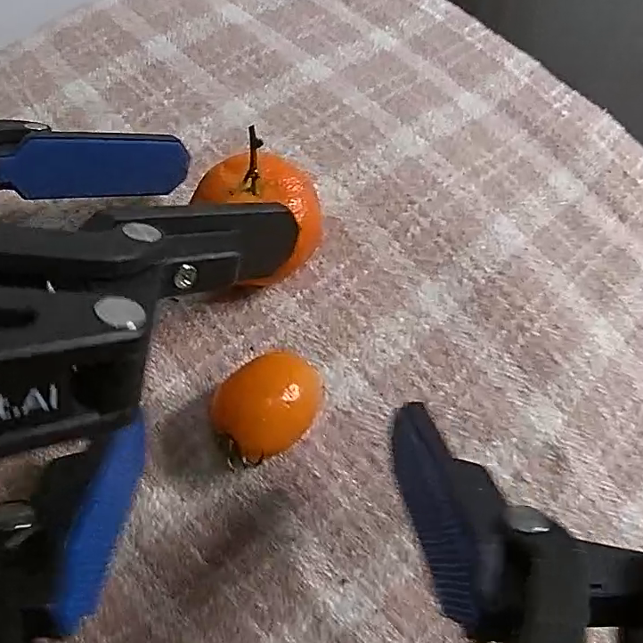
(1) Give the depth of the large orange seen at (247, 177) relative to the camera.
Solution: Roughly 0.143 meters.
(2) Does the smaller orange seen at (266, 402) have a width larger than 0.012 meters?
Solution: yep
